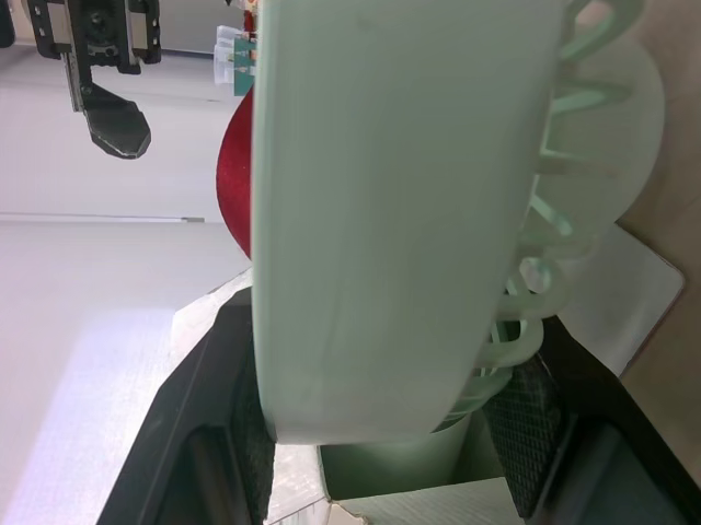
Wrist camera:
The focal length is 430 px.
Q: Say how far the surface at [358, 391] is from the surface at [648, 257]. (Unit: centimetres)
A: about 9.7 cm
Q: Depth-wise, how much farther is the surface at [648, 257] than the surface at [445, 396] (centimetres)?
A: about 5.1 cm
Q: distance the surface at [445, 396] and the surface at [297, 165]
(Unit: centimetres)
A: about 4.0 cm
